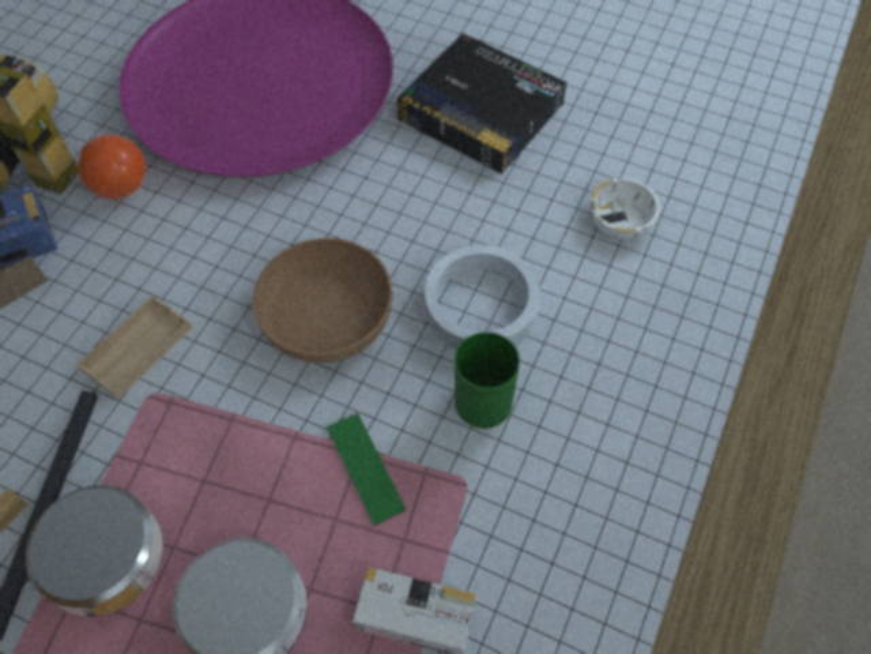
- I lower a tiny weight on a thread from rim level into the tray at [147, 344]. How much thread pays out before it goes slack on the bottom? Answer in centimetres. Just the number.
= 0.8
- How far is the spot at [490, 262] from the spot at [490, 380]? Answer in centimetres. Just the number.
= 11.0
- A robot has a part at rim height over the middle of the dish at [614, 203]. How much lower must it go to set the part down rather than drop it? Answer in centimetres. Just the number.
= 2.0
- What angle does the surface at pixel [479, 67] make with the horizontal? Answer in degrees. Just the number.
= 0
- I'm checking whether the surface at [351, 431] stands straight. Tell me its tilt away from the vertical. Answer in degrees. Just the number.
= 90
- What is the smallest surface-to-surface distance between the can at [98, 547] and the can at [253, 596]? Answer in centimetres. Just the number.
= 2.8
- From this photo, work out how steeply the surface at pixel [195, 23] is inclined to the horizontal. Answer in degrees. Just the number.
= 21
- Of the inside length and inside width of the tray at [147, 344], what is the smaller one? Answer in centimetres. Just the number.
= 3.8
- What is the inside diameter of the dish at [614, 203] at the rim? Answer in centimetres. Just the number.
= 5.4
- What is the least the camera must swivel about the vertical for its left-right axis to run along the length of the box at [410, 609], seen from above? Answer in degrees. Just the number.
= 14
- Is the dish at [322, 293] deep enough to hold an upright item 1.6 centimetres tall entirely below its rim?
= Yes
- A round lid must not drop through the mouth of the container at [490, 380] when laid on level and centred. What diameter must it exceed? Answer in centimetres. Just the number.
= 4.5
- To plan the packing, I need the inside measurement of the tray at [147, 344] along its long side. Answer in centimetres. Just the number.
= 7.8
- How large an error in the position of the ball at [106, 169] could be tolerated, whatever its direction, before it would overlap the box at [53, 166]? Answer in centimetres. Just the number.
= 1.9
